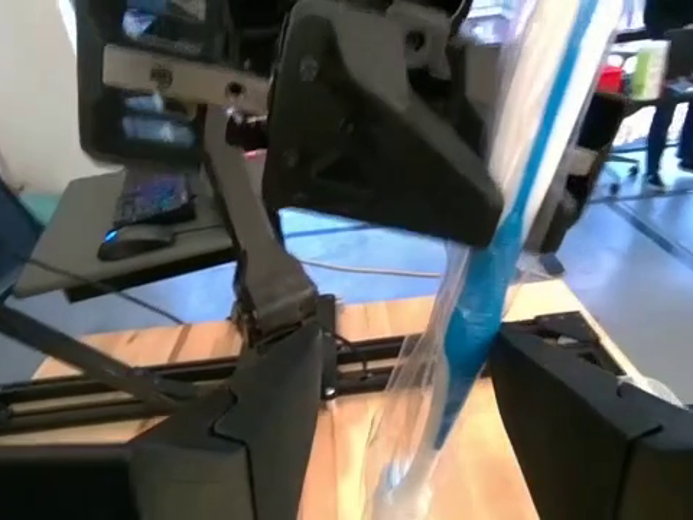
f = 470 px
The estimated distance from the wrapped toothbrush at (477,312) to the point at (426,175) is 3 centimeters.
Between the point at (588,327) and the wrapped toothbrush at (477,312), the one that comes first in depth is the wrapped toothbrush at (477,312).
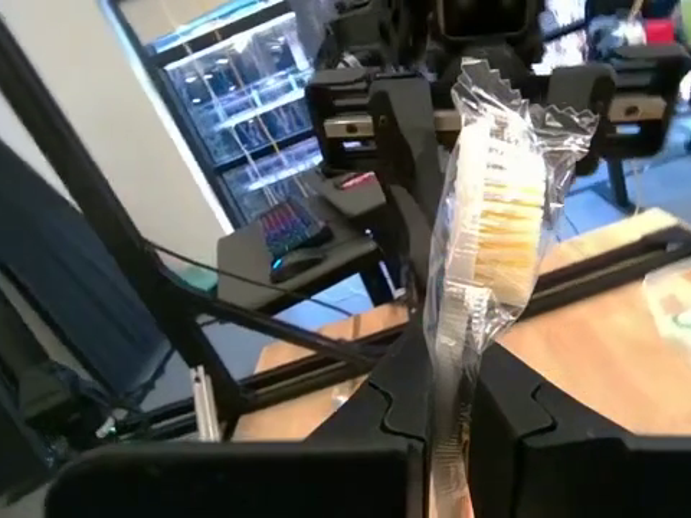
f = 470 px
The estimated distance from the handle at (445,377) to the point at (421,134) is 15 centimeters.
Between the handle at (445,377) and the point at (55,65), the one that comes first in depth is the handle at (445,377).
